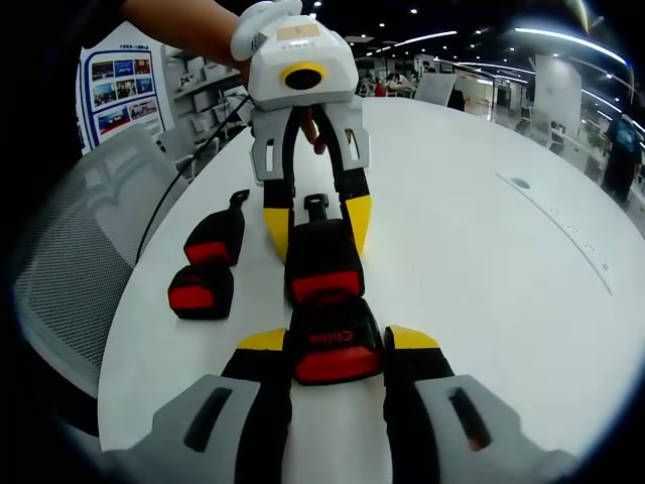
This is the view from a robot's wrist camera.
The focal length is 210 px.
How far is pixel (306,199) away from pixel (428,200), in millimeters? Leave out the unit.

144

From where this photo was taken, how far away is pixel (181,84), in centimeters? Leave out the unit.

153.7

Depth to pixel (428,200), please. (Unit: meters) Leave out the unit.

0.229

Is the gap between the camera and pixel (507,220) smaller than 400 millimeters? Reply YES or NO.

YES

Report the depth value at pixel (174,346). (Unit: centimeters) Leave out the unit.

11.9

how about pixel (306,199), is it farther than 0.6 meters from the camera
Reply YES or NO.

NO

